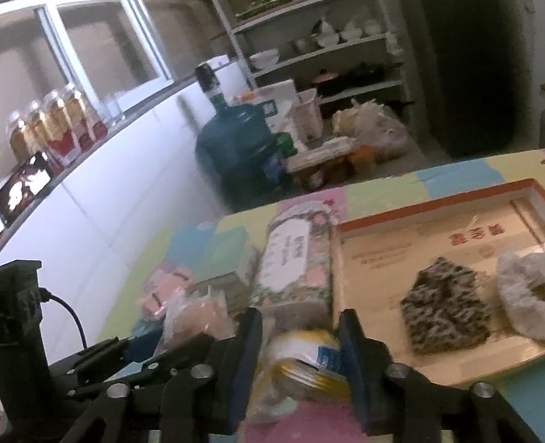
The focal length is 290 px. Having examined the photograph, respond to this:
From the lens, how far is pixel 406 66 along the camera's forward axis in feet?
5.449

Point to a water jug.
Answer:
[239, 147]

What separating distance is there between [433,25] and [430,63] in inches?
11.18

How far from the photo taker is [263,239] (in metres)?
0.461

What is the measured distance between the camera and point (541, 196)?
0.815 ft

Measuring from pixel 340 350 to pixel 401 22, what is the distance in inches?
87.89

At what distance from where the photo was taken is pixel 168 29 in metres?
1.401

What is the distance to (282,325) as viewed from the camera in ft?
0.941

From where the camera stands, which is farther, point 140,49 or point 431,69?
point 431,69

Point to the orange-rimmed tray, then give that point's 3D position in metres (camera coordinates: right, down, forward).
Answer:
(541,198), at (0.343, -0.039, 0.247)

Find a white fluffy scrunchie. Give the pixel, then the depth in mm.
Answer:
(539, 296), 181 mm

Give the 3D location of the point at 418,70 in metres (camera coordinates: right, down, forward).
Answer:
(1.010, -1.119, 1.673)

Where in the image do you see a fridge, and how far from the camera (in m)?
(448, 44), 1.234 m

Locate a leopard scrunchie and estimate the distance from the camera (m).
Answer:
[446, 312], 0.214 m

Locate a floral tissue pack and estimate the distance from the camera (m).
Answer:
[297,263], 0.298 m

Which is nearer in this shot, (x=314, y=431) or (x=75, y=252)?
(x=314, y=431)

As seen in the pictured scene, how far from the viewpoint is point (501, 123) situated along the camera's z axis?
141.3 cm

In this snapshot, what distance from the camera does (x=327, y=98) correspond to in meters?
1.789

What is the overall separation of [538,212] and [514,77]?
5.978 ft

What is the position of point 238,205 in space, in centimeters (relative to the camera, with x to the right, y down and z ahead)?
(-14.1, -6.6, 117.3)

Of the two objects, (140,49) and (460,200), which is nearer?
(460,200)

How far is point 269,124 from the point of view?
4.262 feet

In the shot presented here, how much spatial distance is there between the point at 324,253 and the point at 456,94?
1.758 metres
